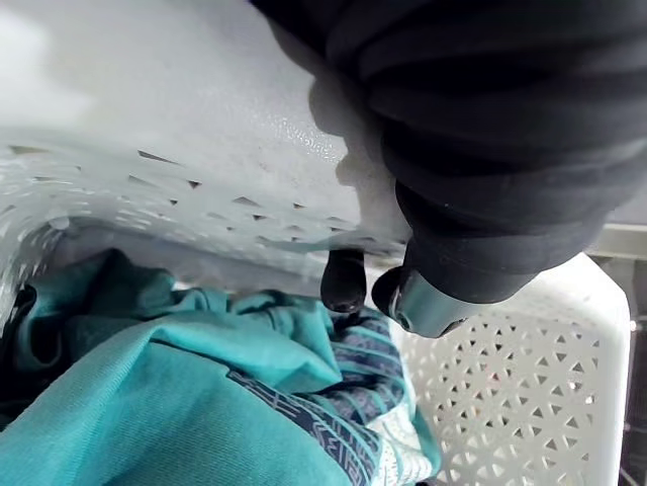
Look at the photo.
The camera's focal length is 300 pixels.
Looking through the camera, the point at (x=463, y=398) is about 0.216 metres away.
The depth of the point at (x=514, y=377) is 0.197 metres.
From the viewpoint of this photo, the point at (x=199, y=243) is 0.159 metres away.
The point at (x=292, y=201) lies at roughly 0.071 metres from the camera.
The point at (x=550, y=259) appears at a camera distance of 0.064 metres.
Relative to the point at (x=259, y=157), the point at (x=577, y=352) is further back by 0.114 metres.
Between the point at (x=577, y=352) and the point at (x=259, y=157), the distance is 0.207 metres.
